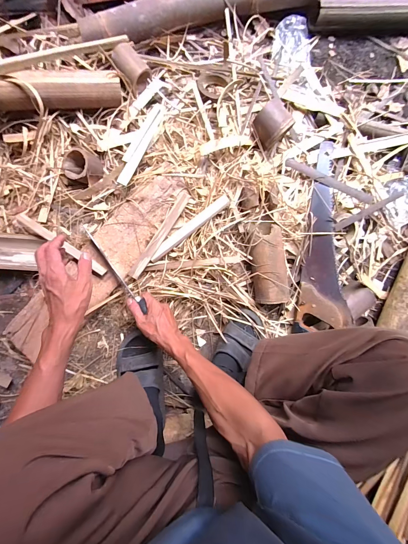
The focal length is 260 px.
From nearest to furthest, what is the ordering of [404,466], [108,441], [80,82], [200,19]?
1. [108,441]
2. [404,466]
3. [80,82]
4. [200,19]

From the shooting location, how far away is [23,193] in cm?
63.5

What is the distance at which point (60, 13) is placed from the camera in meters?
0.650

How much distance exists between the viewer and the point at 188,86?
66.5cm

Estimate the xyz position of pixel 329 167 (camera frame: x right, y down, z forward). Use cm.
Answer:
(31.9, -26.6, 66.0)

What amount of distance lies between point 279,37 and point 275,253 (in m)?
0.582

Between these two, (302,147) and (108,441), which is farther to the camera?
(302,147)

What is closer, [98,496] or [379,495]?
[98,496]

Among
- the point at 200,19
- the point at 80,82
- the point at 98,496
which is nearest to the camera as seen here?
the point at 98,496

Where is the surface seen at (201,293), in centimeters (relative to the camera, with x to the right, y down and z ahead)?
(-0.6, 5.3, 63.7)

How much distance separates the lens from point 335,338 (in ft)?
1.378

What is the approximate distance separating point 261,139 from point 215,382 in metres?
0.564

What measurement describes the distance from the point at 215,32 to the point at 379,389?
2.927 ft

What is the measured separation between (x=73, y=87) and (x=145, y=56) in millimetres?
210

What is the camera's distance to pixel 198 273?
0.627 meters

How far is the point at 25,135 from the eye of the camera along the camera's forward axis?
62.2cm

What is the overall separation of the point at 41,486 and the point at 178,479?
0.820 ft

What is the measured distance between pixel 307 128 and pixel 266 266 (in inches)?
15.53

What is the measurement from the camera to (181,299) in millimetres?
647

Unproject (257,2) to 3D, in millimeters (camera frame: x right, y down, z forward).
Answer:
(134, -681, 656)

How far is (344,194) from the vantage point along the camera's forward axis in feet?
2.192

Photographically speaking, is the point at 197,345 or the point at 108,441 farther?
the point at 197,345

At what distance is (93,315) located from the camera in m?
0.637
